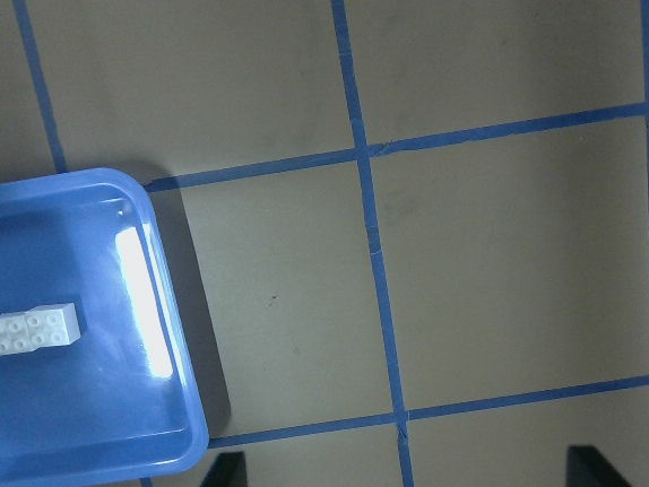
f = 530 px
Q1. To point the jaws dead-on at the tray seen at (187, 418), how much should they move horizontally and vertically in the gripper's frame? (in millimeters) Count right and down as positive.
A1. [-175, 113]

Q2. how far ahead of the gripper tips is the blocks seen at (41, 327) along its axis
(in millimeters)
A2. 277

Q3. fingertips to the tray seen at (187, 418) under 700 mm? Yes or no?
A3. yes

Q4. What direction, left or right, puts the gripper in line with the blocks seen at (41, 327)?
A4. left

